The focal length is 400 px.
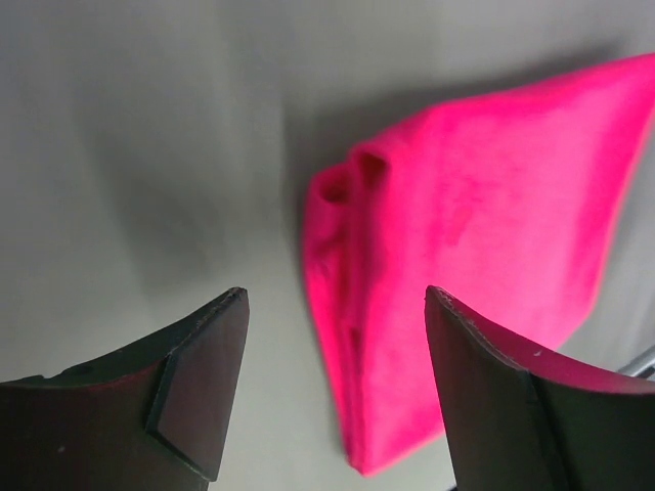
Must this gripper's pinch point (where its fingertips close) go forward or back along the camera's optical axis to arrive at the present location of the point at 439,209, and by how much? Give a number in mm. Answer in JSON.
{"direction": "forward", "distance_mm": 28}

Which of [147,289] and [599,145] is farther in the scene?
[599,145]

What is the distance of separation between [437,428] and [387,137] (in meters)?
0.195

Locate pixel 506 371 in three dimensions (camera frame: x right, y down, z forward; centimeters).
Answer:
(3.4, 2.4, 7.7)

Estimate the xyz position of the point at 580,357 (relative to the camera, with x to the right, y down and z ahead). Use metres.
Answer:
(0.262, 0.117, 0.417)

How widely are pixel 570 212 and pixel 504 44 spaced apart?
0.111 meters

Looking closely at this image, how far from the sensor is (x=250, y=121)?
5.49 inches

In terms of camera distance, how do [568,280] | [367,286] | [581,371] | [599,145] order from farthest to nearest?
[568,280] → [599,145] → [367,286] → [581,371]

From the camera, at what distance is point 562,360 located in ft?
0.267

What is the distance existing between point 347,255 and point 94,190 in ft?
0.303

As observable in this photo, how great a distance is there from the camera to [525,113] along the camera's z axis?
0.182m

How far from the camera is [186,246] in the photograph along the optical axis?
0.146 m

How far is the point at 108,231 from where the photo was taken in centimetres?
13.0

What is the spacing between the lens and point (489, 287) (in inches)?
8.91

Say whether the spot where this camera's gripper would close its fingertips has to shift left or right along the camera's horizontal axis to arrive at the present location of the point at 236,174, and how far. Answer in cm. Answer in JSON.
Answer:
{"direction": "left", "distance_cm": 3.6}

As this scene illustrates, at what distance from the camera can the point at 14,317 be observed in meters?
0.127

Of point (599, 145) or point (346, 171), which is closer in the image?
point (346, 171)

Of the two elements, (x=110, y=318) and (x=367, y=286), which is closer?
(x=110, y=318)

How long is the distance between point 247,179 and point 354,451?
0.566 ft

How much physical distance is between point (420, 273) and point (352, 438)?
0.110 meters

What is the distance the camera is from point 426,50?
0.165 metres

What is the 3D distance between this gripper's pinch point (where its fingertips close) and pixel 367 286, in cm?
2.2

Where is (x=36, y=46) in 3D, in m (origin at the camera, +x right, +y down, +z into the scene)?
(-0.077, -0.052, 0.103)

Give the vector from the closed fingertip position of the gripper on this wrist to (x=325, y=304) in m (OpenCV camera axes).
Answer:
(-0.004, 0.007, 0.032)

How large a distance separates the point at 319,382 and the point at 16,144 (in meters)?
0.169

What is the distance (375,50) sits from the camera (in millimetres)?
153

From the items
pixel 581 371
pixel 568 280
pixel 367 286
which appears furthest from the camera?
pixel 568 280
